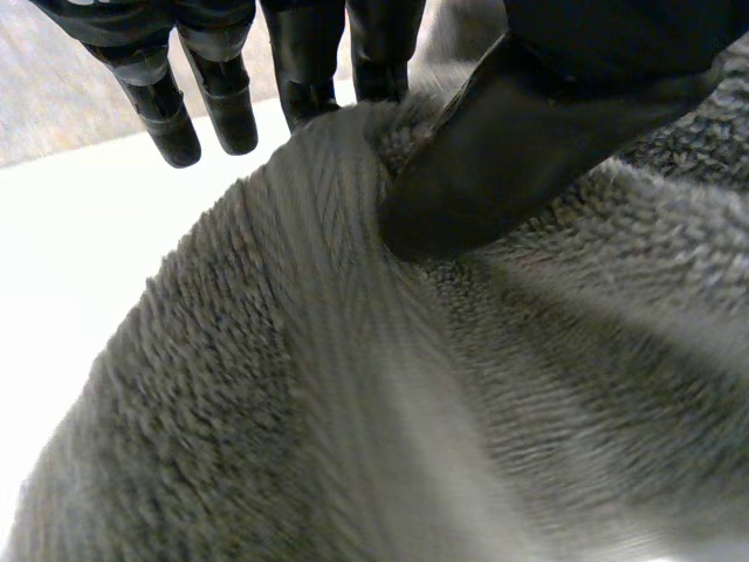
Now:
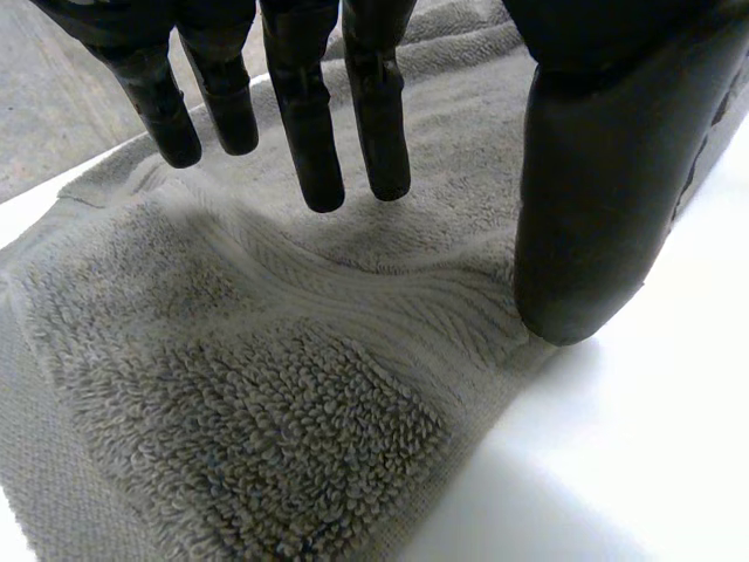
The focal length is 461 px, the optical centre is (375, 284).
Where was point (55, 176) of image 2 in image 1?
[85, 146]
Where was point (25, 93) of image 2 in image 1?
[76, 63]
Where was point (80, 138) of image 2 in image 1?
[120, 116]
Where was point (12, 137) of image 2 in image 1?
[53, 102]
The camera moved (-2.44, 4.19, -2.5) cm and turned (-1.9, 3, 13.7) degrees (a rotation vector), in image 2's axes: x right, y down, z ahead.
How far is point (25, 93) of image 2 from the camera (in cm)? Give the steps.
In image 1: (76, 63)
Lens distortion: small
With the camera's turn undone = (76, 63) rotated by (1.9, -3, -13.7) degrees = (-13, 120)
Shift in x = -13 - 25 = -38 px
Pixels from centre = -13 - 375 = -388 px
Depth = (focal length * move right - pixels from centre * move ahead) / shift = (461 * (-2.44) - (-388) * (-2.5)) / (-38) = (-1124.84 - 970) / (-38) = -2094.84 / (-38) = 55.1 cm
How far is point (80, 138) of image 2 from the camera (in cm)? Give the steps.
In image 1: (120, 116)
Lens distortion: small
With the camera's turn undone = (120, 116) rotated by (1.9, -3, -13.7) degrees = (48, 164)
Shift in x = 48 - 80 = -32 px
Pixels from centre = 48 - 375 = -327 px
Depth = (focal length * move right - pixels from centre * move ahead) / shift = (461 * (-2.44) - (-327) * (-2.5)) / (-32) = (-1124.84 - 817.5) / (-32) = -1942.34 / (-32) = 60.7 cm
